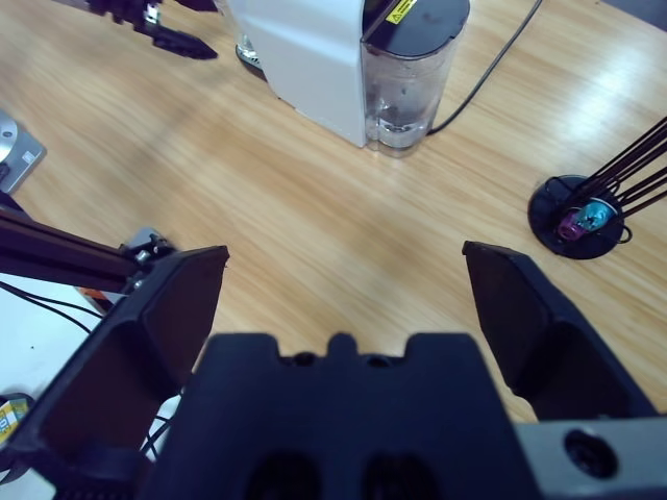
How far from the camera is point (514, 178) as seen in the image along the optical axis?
0.410 metres

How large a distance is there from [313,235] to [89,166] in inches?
15.32

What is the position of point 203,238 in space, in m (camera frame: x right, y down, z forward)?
(-0.196, -0.037, 0.438)

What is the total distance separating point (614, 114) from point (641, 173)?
0.302 feet

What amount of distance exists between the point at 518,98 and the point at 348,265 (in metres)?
0.338

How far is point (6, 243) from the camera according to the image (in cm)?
24.6

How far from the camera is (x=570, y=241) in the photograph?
36.1 centimetres

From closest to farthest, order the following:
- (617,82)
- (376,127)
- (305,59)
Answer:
(305,59)
(376,127)
(617,82)

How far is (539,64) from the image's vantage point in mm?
443

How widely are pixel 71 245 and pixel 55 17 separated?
0.636 metres

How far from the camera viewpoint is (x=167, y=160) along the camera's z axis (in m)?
0.474

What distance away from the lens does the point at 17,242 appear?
0.253 metres

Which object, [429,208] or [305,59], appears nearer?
[305,59]

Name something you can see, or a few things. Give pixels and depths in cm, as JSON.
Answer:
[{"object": "black round stand", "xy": [544, 217], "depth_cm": 38.5}, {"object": "white coffee machine", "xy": [307, 57], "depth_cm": 34.1}, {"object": "wooden table", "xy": [314, 208], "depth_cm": 43.0}]

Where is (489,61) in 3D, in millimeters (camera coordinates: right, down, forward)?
(217, -298, 452)

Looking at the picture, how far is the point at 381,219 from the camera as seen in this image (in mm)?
417

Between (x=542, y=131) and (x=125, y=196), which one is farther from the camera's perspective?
(x=125, y=196)

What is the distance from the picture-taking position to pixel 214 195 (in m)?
0.452
